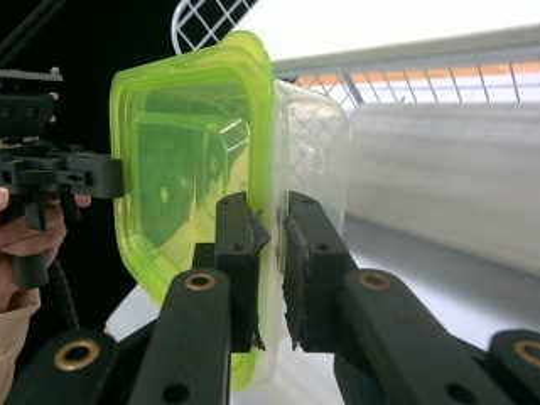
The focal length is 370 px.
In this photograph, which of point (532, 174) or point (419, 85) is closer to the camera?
point (532, 174)

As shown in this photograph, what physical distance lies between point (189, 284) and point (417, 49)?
0.523 ft

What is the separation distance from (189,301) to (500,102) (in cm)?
39.3

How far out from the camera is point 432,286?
310 mm

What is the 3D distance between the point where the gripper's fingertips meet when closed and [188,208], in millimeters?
84

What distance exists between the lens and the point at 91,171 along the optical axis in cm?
21.4

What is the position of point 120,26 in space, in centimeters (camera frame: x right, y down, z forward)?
(-45.5, -53.8, 107.3)

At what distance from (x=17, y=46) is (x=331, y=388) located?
1083 mm

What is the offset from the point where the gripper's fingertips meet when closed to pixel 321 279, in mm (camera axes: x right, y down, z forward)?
(13, 9, -38)

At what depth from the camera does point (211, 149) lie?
0.551 ft

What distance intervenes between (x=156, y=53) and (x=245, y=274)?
125.3 cm

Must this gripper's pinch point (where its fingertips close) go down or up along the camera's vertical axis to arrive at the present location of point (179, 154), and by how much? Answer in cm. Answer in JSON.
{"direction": "up", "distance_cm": 3.1}

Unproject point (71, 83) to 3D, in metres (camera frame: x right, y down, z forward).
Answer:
(-0.581, -0.349, 1.019)

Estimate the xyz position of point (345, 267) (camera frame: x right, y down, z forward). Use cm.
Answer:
(1.5, 1.3, 7.6)

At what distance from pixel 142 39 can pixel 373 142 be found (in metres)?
0.978

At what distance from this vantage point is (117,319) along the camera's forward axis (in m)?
0.529

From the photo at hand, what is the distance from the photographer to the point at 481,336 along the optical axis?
0.271 meters

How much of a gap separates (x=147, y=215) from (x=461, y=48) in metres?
0.173

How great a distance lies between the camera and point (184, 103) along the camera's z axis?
0.172m

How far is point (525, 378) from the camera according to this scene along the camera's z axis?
0.172ft

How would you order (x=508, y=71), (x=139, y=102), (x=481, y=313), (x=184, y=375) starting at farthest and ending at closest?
(x=508, y=71)
(x=481, y=313)
(x=139, y=102)
(x=184, y=375)

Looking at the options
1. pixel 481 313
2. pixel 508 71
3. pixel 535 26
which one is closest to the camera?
pixel 535 26

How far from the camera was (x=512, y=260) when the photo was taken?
0.926ft

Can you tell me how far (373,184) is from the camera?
1.288ft

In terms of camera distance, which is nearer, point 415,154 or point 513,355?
point 513,355

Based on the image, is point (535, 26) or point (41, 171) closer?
point (535, 26)

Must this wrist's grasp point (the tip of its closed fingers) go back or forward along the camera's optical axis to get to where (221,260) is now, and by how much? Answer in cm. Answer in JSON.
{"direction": "back", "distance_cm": 4.0}
